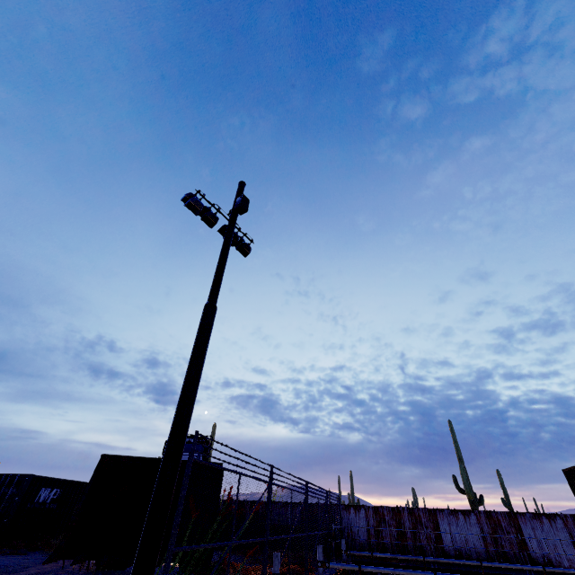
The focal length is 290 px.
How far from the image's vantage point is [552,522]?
49.3 ft

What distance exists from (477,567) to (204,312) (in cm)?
1933

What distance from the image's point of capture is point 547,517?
15148 millimetres

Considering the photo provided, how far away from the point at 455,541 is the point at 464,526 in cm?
89

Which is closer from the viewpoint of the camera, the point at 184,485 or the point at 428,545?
the point at 184,485

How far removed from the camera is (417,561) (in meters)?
15.5

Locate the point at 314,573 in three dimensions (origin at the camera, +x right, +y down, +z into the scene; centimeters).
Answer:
(99, 1065, 1070)

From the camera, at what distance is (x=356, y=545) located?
1666 centimetres

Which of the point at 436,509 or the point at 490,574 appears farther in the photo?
the point at 436,509

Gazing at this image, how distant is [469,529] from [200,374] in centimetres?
1890

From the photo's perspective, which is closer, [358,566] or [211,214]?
[358,566]

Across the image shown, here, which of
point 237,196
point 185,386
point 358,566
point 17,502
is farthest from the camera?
point 17,502

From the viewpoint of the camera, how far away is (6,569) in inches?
354

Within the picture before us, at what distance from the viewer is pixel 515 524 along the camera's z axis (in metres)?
15.3

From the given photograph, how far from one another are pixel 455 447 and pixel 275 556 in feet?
107

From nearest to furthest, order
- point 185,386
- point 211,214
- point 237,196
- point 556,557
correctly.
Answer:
1. point 185,386
2. point 211,214
3. point 237,196
4. point 556,557

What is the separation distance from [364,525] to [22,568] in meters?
16.1

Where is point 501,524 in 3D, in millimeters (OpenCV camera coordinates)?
(11552, 12763, 15500)

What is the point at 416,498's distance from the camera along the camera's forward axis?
213 ft

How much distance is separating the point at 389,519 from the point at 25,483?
62.0 feet

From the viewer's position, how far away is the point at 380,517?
1711cm

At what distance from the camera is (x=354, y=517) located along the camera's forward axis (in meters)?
17.4

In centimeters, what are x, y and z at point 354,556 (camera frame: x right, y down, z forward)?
(363, 1460, 1560)
